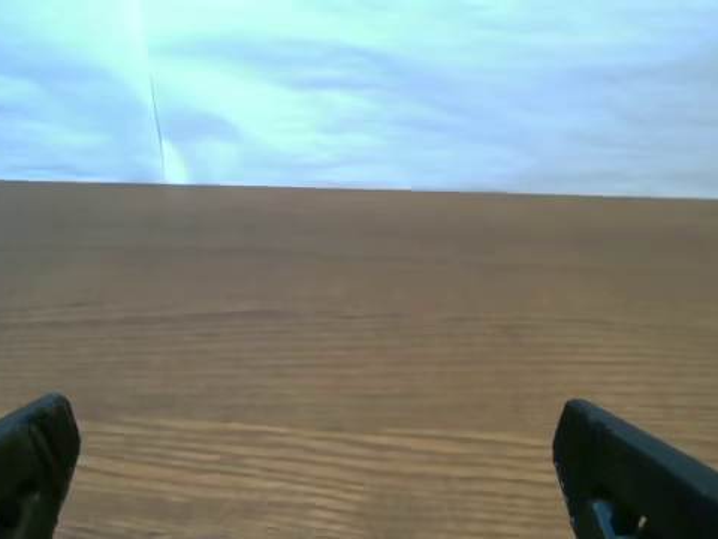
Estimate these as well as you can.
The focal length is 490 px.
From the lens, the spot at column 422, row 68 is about 57.0 cm away.
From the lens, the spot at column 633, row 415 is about 33.8 cm away.
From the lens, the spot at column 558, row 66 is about 57.2 cm away.
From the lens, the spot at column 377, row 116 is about 60.0 cm away.
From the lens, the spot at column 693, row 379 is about 37.2 cm away.
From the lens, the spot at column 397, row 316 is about 41.4 cm away.
